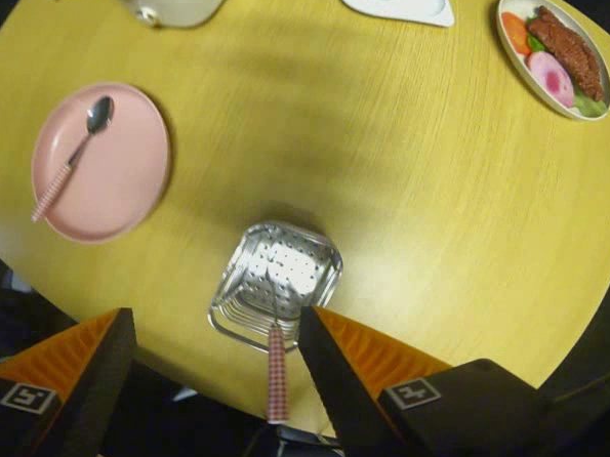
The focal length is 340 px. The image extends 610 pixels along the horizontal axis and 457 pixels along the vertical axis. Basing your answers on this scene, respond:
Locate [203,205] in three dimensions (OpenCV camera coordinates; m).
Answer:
(-0.102, -0.026, 0.328)

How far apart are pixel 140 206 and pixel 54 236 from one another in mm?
155

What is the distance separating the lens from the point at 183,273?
0.335 metres

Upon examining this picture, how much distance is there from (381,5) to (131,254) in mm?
438

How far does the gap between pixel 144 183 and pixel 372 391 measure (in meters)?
0.324

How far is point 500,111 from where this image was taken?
30.4cm

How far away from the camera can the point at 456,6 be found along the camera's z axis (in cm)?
30.0

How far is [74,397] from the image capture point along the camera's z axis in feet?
0.220

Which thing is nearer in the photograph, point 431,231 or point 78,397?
point 78,397

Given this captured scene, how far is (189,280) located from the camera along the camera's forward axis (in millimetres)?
335

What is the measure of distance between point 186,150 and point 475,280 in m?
0.339

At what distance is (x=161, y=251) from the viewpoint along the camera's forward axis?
33.5cm

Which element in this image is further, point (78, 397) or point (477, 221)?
point (477, 221)

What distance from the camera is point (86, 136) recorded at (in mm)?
323

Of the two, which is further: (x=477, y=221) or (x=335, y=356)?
(x=477, y=221)

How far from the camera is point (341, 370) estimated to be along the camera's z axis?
106 millimetres

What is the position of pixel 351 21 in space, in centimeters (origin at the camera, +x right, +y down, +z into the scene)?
(7.0, -26.2, 31.2)

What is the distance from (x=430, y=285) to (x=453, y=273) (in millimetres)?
28

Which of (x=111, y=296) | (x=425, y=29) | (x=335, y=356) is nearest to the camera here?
(x=335, y=356)

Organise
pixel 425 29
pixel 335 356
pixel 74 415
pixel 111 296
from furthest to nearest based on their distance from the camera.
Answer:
1. pixel 111 296
2. pixel 425 29
3. pixel 335 356
4. pixel 74 415

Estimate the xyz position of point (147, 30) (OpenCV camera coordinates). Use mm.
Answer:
(-189, -292, 324)

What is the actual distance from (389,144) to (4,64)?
0.632m

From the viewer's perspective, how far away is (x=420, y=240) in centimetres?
31.4
